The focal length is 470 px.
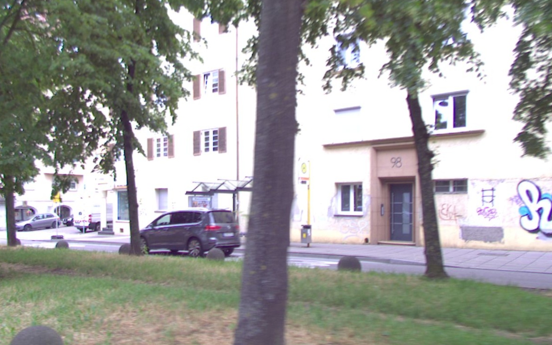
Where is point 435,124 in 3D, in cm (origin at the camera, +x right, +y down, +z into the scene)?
(270, -79, 842)

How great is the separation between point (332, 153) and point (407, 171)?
329 cm

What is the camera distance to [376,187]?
19282 millimetres

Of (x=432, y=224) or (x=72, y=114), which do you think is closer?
(x=432, y=224)

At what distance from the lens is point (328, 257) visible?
14.9 metres

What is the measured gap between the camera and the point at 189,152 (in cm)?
2558

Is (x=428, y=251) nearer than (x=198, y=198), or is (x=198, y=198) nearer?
(x=428, y=251)

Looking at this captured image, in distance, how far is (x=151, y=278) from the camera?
825 cm

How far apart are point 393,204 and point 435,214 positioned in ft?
38.3

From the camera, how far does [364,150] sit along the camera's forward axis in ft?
64.4

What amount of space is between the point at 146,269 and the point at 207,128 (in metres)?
16.2

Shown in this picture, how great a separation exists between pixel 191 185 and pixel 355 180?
970cm

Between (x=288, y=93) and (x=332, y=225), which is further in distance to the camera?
(x=332, y=225)

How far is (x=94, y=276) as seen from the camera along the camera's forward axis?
28.5 feet

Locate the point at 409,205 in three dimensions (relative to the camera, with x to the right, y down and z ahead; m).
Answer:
(5.25, 1.31, 19.24)

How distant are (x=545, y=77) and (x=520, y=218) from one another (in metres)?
10.1

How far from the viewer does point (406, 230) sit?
759 inches

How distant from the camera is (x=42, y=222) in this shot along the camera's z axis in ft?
131

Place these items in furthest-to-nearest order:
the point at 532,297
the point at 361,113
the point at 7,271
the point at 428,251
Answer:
the point at 361,113 → the point at 7,271 → the point at 428,251 → the point at 532,297

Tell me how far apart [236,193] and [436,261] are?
14215 millimetres

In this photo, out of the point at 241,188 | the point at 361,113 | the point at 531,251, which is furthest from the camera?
the point at 241,188

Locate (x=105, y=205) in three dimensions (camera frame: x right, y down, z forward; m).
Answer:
(-11.60, 2.18, 30.86)

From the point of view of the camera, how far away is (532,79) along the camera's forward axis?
7.54 meters
